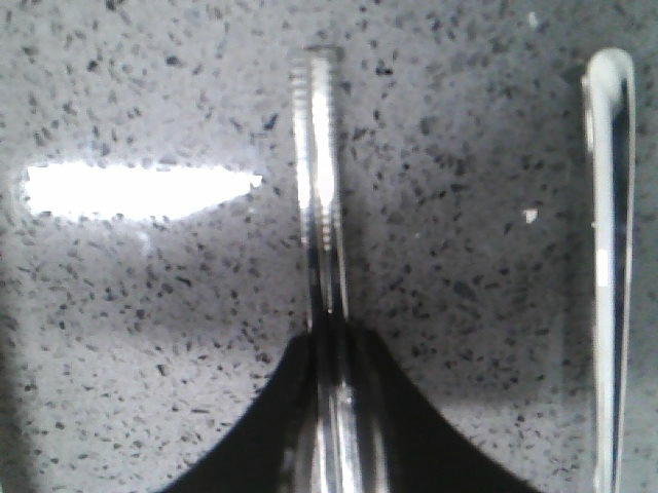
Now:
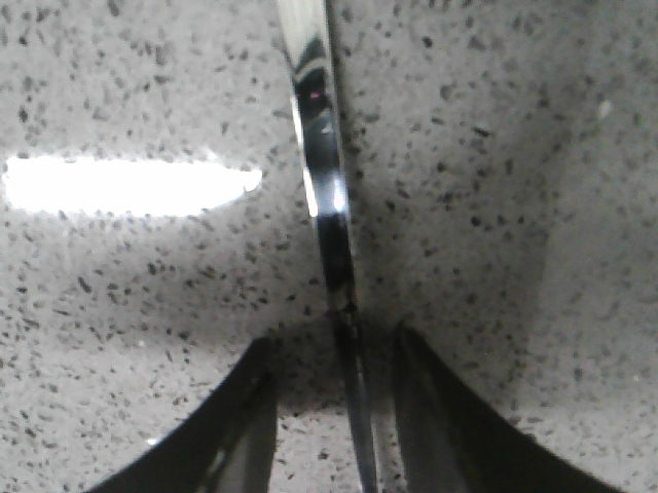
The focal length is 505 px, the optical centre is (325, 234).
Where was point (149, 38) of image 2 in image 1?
[453, 152]
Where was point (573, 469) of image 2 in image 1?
on the gripper
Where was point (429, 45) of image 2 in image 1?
out of view
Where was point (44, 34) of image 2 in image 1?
[357, 150]
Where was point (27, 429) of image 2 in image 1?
out of view
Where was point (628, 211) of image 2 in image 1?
out of view
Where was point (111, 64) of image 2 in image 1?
[413, 175]
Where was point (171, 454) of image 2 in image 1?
on the gripper
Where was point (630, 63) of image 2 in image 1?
out of view
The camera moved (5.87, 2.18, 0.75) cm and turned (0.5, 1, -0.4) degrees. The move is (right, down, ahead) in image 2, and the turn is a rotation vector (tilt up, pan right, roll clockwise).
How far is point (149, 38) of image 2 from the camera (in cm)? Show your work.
Same point in image 1: (453, 152)
Lens distortion: small
Without the rotation = (453, 152) rotated by (-0.5, -1, 0.4) degrees = (444, 158)
Disparity in x = 444 - 149 = 295 px
Pixels from centre = 444 - 325 = 119 px
Depth = (focal length * move right - pixels from centre * move ahead) / disparity = (505 * 5.87 - 119 * 0.75) / 295 = (2964.35 - 89.25) / 295 = 2875.1 / 295 = 9.7 cm
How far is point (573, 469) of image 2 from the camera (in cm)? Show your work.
Same point in image 1: it moves with the camera, so can't triangulate
Depth ~ 6.4 cm
